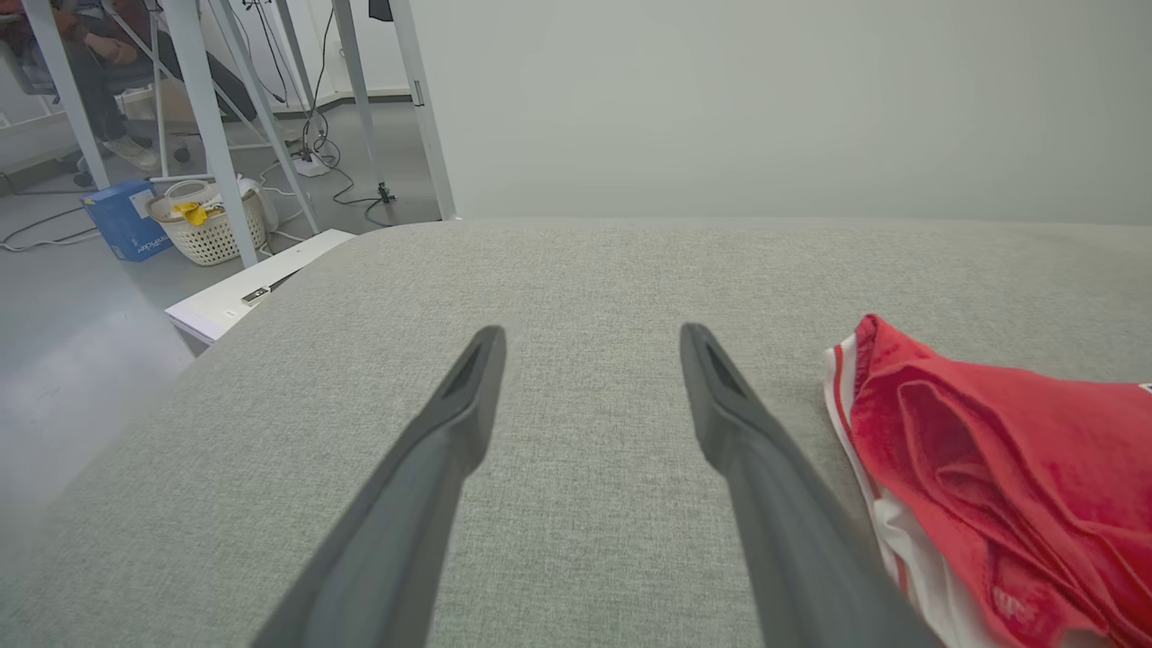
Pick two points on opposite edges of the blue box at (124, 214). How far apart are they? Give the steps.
Real size ≈ 21.4 cm
Edges: (113, 186), (143, 259)
Size in pixels = √((143 − 113)² + (259 − 186)²) = 79 px
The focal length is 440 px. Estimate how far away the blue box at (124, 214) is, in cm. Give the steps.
Depth = focal length × real size ÷ size in pixels = 440 × 21.4 ÷ 79 = 119.2 cm
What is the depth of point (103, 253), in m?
1.360
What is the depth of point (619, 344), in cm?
26.2
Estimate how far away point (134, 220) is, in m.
1.198
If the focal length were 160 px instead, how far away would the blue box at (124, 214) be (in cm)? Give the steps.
Depth = focal length × real size ÷ size in pixels = 160 × 21.4 ÷ 79 = 43.3 cm
